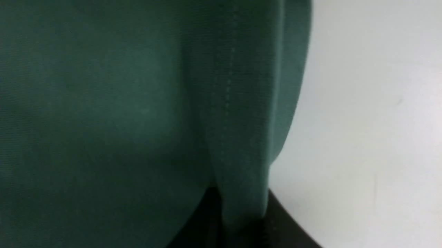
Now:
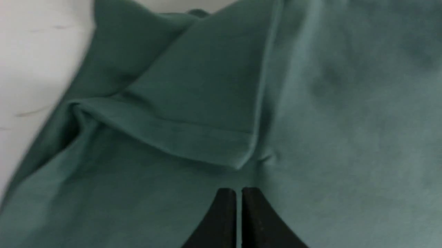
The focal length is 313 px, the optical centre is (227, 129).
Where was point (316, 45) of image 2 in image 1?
out of view
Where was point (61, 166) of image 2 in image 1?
out of view
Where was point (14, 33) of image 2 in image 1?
out of view
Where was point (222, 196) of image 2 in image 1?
on the gripper
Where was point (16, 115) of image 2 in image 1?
out of view
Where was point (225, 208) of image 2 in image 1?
on the gripper
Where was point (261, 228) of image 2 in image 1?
on the gripper
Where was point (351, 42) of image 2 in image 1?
out of view
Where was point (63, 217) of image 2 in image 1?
out of view
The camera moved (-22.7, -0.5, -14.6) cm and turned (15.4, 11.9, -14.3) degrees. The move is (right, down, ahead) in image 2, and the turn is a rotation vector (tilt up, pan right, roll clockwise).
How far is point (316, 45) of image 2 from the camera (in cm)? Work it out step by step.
In image 1: out of view, so can't triangulate
Depth ≈ 23.7 cm
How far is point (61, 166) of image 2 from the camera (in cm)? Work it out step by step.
In image 1: out of view, so can't triangulate
Depth ≈ 22.5 cm
